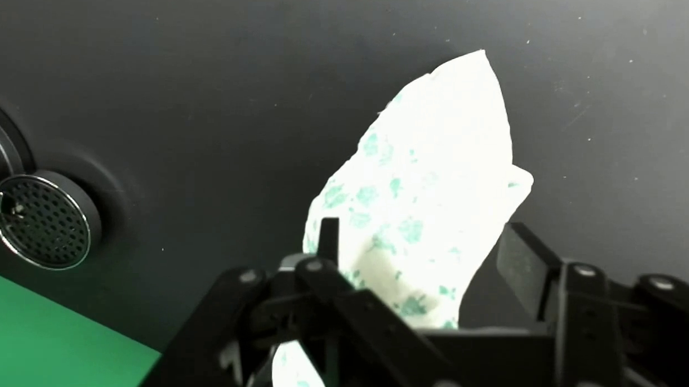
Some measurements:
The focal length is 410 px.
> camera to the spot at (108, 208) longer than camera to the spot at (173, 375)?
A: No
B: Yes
B
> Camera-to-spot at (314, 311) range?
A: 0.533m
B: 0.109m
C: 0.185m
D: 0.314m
B
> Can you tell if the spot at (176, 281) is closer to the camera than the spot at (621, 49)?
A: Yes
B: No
B
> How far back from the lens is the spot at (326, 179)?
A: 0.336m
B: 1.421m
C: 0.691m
A
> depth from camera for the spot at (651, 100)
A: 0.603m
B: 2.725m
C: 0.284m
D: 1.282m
C
